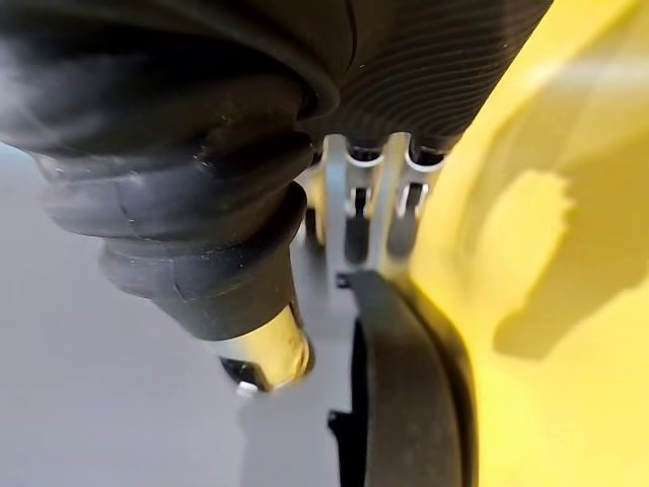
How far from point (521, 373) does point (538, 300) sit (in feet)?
0.150

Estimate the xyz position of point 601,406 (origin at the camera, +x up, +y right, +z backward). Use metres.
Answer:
(-0.079, 0.148, -0.157)

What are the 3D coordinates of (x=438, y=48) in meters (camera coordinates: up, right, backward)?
(0.045, 0.026, -0.066)

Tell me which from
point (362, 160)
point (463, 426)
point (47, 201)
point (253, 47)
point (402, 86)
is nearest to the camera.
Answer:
point (253, 47)

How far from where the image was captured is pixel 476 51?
6.9cm

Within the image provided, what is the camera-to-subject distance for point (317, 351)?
192 mm

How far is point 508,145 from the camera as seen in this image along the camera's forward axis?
216mm

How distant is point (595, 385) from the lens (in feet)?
0.529

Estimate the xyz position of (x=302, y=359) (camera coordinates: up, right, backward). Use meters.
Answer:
(-0.046, -0.006, -0.134)

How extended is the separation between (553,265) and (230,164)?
0.213 m

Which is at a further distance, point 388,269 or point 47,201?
point 388,269

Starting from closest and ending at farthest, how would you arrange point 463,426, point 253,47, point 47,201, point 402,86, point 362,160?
point 253,47 → point 47,201 → point 402,86 → point 362,160 → point 463,426

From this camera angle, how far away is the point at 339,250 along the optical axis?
0.185m

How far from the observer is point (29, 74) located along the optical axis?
41 millimetres

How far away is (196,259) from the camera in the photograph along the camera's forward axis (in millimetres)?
73

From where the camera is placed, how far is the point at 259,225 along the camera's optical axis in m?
0.072

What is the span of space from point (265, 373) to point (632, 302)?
0.644ft

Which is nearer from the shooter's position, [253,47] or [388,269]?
[253,47]

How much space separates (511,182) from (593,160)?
0.045 metres

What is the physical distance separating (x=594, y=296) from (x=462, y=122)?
14.0 centimetres

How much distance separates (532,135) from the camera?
209mm

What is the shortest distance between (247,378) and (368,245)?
0.351ft

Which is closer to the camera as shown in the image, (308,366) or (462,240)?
(308,366)
